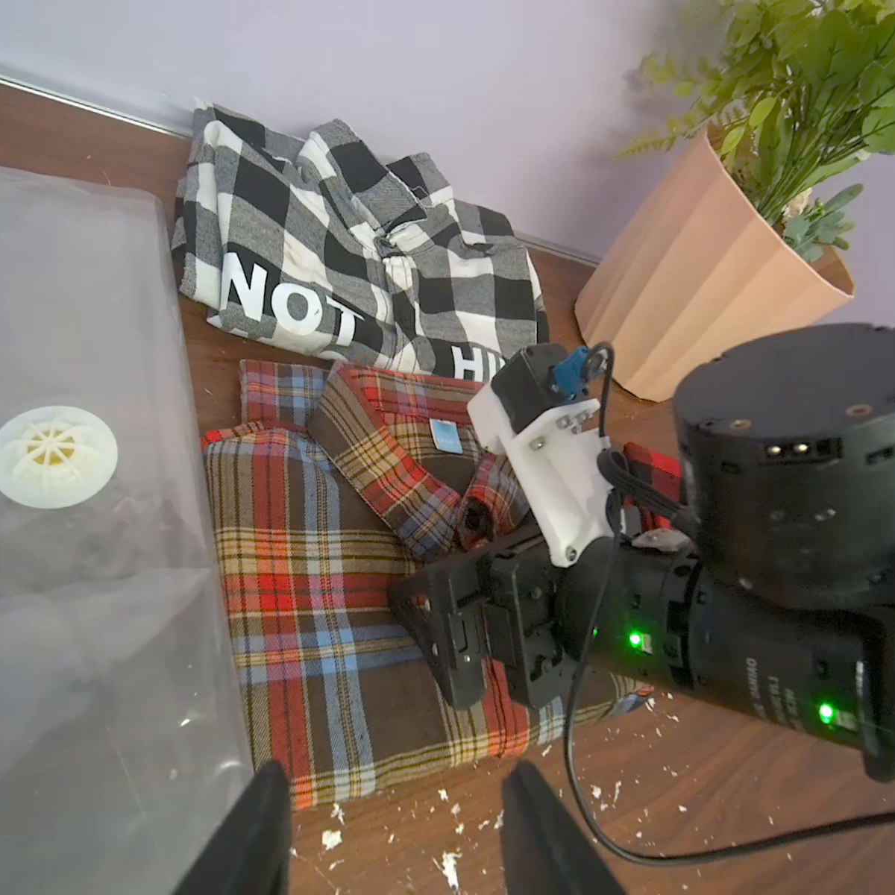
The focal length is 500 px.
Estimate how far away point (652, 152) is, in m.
0.550
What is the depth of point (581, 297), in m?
0.548
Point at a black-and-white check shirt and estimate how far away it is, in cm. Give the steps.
Pixel: (334, 256)
Endpoints: (175, 210), (536, 277)
Size in pixels = √((536 − 175)² + (277 − 210)²) = 367 px
Physical size ≈ 28.6 cm
Depth = focal length × physical size / size in pixels = 500 × 28.6 / 367 = 39.0 cm
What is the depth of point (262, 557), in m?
0.257
